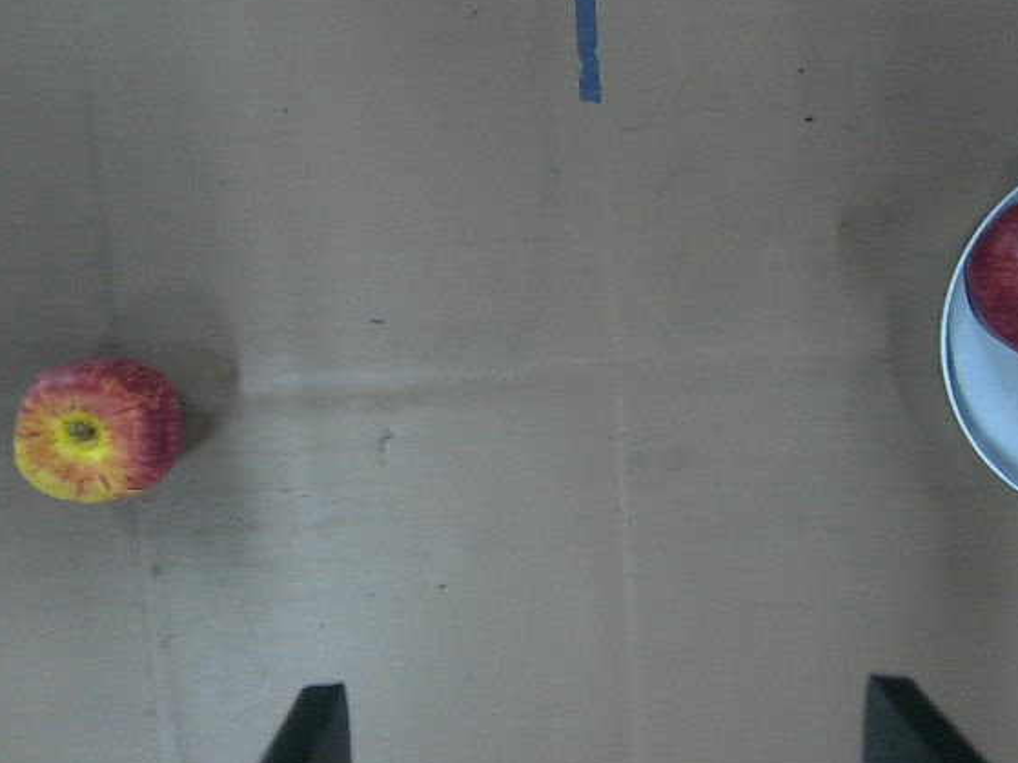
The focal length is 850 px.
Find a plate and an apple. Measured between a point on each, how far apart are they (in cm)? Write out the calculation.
Plate: at (995, 385), depth ≈ 42.6 cm
Apple: at (95, 436), depth ≈ 37.6 cm
Offset in the image plane ≈ 42.8 cm
Depth offset = 42.6 - 37.6 = 5.0 cm
Total distance = √(offset in the image plane² + depth offset²) = √(42.8² + 5.0²) = 43.1 cm
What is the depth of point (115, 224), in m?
0.423
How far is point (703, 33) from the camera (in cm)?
41.5
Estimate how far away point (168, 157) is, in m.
0.419
